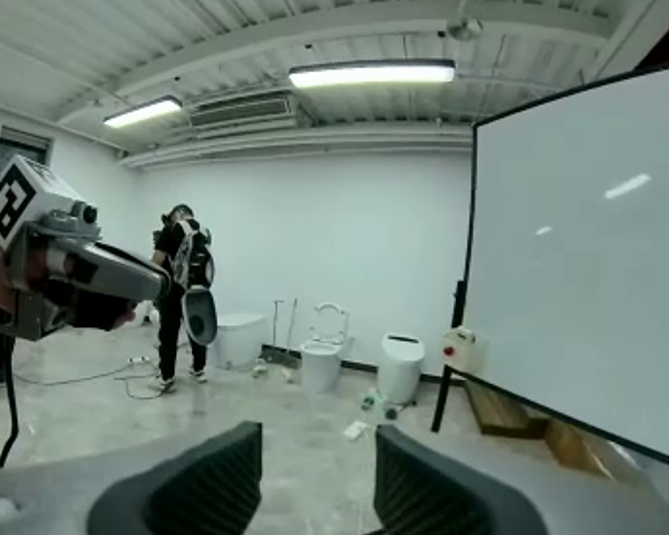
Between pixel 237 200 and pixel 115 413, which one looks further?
pixel 237 200

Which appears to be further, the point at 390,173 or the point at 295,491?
the point at 390,173

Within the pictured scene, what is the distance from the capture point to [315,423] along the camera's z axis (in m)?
1.975

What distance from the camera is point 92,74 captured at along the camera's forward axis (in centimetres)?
217.1

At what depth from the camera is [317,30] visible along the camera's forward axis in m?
1.656

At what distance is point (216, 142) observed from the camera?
325.7 cm

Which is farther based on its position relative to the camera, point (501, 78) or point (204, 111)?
point (204, 111)

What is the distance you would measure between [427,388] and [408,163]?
2416mm

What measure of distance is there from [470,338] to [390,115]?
9.789ft

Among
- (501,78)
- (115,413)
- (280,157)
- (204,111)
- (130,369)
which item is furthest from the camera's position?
(280,157)

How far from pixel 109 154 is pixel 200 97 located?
233.3cm

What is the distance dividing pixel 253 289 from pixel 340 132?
2.119m

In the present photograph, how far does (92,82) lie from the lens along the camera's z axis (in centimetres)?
229.2

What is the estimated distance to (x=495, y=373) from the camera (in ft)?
2.713

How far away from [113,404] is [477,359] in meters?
2.372

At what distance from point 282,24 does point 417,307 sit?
2.829 metres

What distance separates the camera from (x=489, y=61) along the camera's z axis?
192.7 centimetres

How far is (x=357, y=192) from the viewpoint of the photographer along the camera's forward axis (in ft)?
10.803

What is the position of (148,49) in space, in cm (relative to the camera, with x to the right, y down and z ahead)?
(-161.0, -196.4, 197.4)

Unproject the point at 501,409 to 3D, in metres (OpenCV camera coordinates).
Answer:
(1.406, 1.171, 2.117)

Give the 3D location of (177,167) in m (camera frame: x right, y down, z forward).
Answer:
(-2.416, -1.578, 4.075)

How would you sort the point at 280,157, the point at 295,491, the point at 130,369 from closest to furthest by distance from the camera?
the point at 295,491
the point at 130,369
the point at 280,157

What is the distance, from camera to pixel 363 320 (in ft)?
10.559
